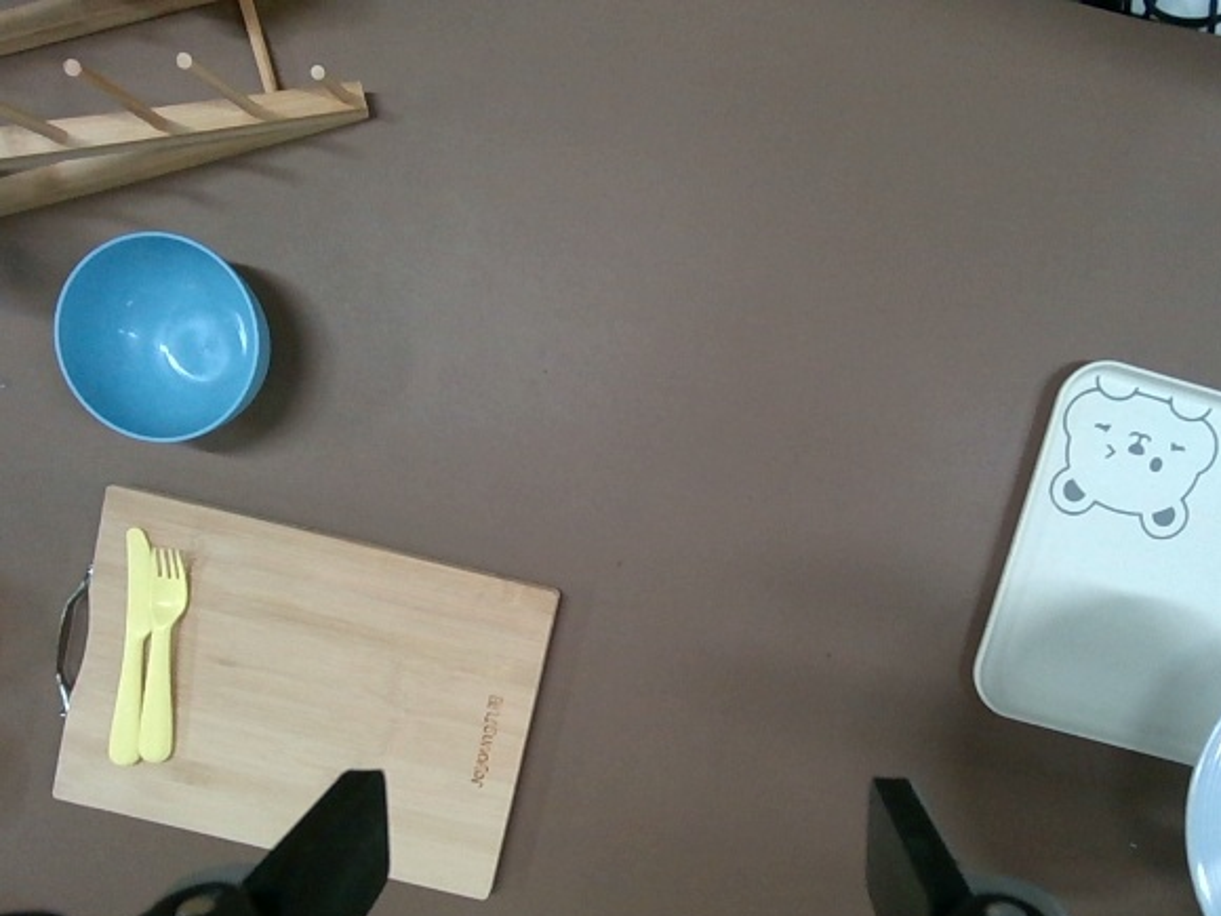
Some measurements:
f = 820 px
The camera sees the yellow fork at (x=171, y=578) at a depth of 57.9 cm.
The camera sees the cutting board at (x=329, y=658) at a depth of 58.7 cm.
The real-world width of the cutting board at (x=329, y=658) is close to 32.4 cm.
